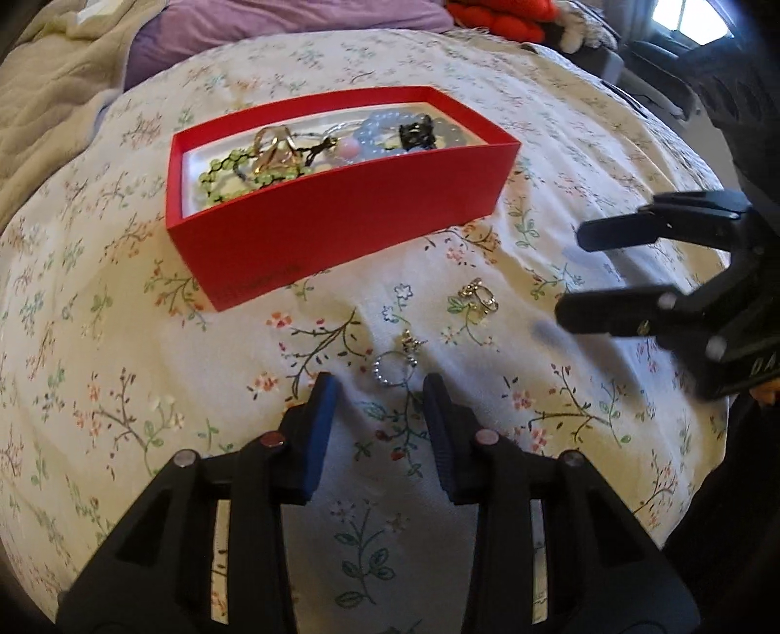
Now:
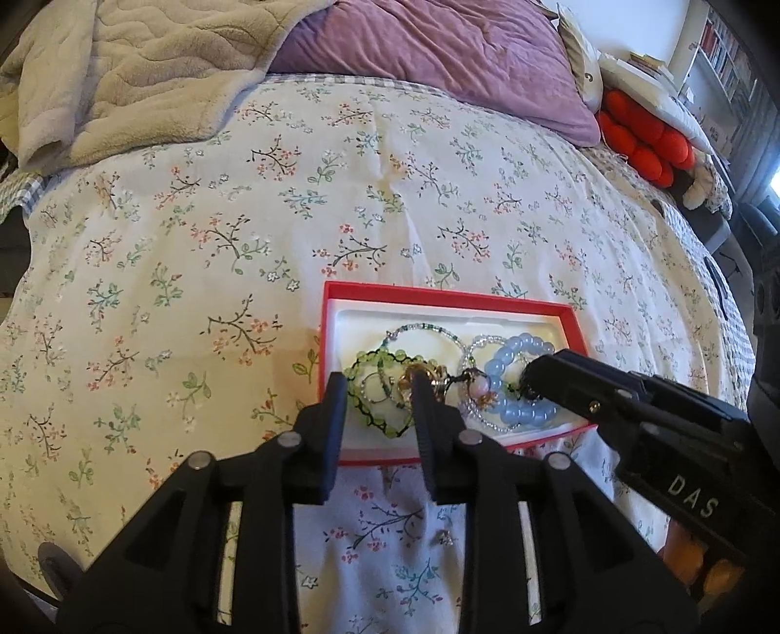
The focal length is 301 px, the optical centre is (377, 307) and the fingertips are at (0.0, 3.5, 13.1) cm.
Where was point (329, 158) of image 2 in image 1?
[186, 108]
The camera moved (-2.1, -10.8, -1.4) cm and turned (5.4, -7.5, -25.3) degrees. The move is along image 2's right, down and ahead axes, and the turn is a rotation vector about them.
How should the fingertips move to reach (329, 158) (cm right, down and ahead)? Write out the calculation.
Match in image 1: (186, 108)
Lens distortion: too large to triangulate
Depth by eye ≈ 28.6 cm
Right of the camera ≈ -5.0 cm
Down from the camera ≈ -15.6 cm
Offset = (right, down, depth) - fingertips = (-5.0, -15.6, 28.6) - (0.0, 3.5, 13.1) = (-5.0, -19.1, 15.5) cm
Between the fingers? no
